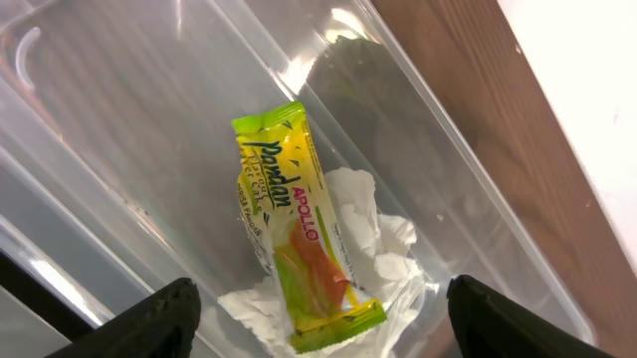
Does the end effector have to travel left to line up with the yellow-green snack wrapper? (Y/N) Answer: Y
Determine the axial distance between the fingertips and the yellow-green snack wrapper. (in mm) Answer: around 72 mm
